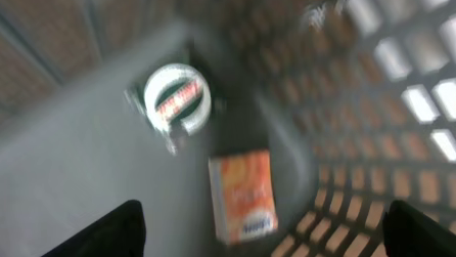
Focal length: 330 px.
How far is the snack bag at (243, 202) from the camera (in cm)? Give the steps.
Real size ≈ 7.5 cm
Edge pixels: (238, 156), (248, 238)
Apparent size = √((248 - 238)² + (238 - 156)²) = 83 px
Depth = focal length · real size / apparent size = 330 · 7.5 / 83 = 29.8 cm
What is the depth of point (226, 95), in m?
0.326
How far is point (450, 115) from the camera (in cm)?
20.7
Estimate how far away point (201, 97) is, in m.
0.297
